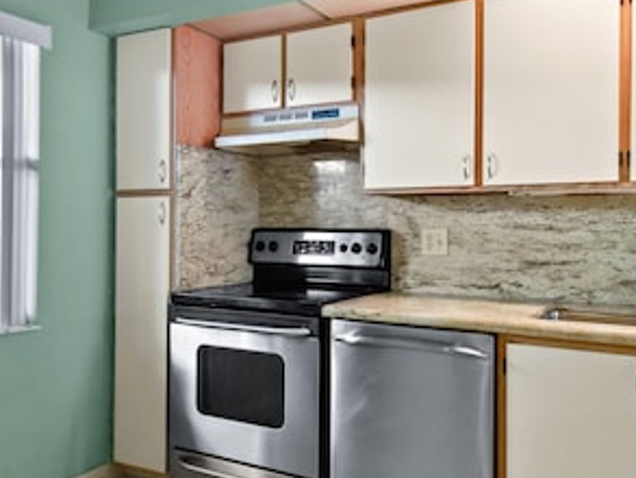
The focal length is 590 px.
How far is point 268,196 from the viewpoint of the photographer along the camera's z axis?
128 inches

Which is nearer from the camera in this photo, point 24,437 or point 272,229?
point 24,437

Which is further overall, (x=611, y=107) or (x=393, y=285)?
(x=393, y=285)

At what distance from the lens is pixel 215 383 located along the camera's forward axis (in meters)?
2.60

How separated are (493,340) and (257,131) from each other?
145 centimetres

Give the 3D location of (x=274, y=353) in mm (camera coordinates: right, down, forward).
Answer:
(-169, 461, 2416)

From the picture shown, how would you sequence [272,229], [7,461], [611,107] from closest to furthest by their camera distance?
[611,107], [7,461], [272,229]

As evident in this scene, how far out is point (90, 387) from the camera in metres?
2.90

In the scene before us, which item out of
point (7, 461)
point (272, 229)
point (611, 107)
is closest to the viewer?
point (611, 107)

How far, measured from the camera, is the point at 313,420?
7.60ft

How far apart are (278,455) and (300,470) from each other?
0.11 m

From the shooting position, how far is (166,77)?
2795 millimetres

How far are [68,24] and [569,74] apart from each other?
7.31 ft

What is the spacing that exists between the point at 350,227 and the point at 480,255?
67 cm

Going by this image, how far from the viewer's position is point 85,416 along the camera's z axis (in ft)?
9.47

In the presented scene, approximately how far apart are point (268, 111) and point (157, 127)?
52cm

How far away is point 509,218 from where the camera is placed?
100 inches

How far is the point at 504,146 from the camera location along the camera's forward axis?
2277mm

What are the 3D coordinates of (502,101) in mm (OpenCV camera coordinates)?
(731, -543, 2282)

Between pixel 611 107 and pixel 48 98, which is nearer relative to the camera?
pixel 611 107

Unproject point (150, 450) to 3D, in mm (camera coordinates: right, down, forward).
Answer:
(-782, 999, 2850)

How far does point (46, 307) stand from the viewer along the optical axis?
2.73 meters

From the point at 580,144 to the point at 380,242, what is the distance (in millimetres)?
1018
